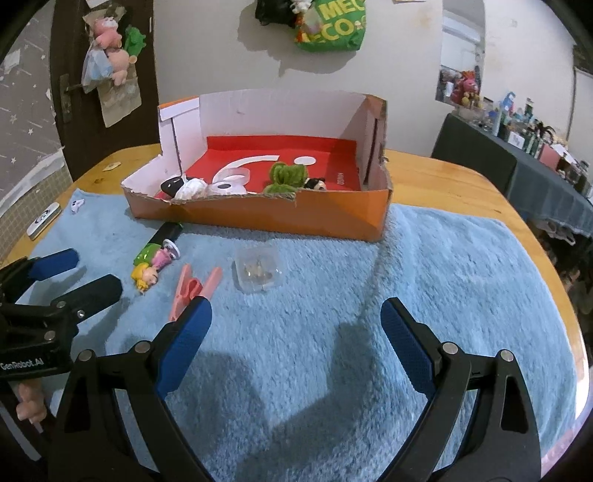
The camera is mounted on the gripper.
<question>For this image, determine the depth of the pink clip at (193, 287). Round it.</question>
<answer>0.15 metres</answer>
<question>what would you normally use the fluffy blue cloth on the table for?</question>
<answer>drying things off</answer>
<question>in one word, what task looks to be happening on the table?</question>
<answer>sorting</answer>
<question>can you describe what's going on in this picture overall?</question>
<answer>black gripper arms with blue pads reach over a wooden table covered by a fluffy blue cloth. an open cardboard box with a red inside sits at the back with a few small things in it, and more small items lie on the cloth in front. behind it there's a pale wall, a dark door with plush toys hanging on it, and a cluttered table off to the right.</answer>
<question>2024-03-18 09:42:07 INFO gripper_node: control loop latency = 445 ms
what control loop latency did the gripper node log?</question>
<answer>the gripper node logged a control loop latency of 445 ms.</answer>
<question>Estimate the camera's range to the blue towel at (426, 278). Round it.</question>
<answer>0.16 metres</answer>
